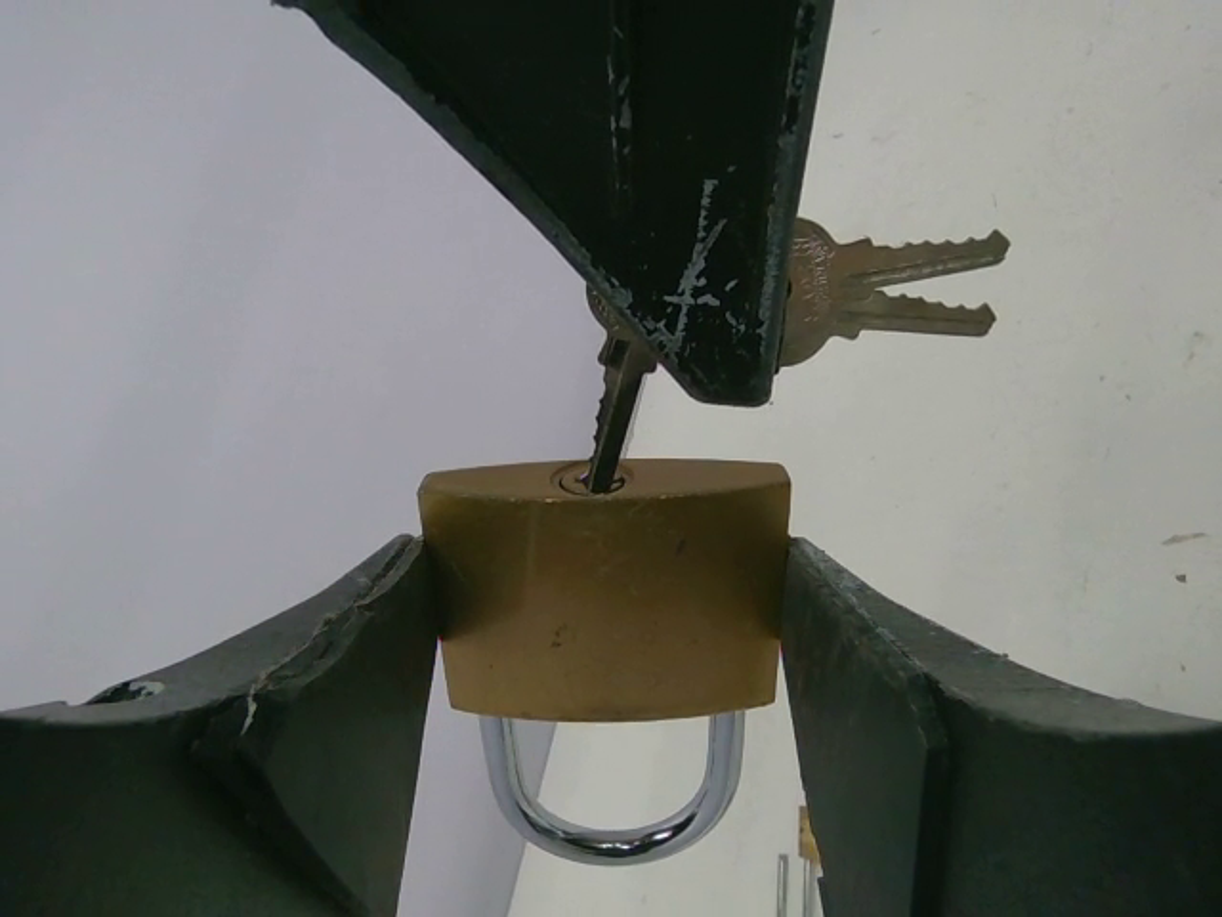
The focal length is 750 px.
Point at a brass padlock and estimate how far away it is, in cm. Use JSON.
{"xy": [617, 606], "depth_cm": 13.3}
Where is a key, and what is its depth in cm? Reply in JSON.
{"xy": [837, 300], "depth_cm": 11.9}
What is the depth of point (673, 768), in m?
0.517
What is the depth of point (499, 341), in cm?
68.3
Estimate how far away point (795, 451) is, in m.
0.516
